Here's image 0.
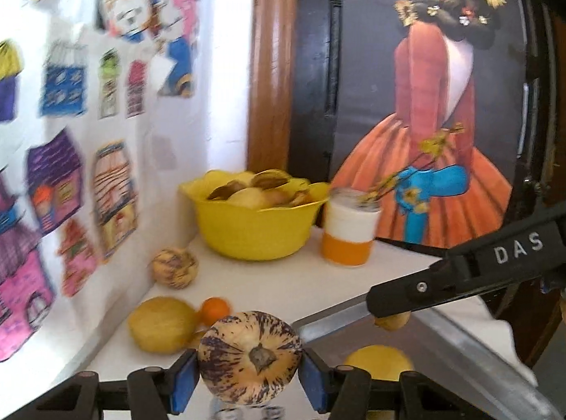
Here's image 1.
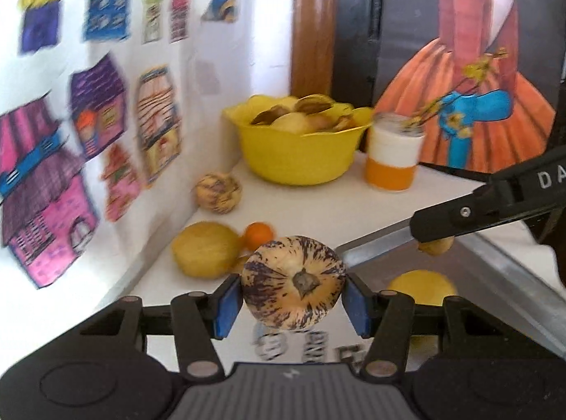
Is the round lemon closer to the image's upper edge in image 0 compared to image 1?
no

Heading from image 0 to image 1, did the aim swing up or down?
down

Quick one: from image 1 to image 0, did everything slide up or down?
down

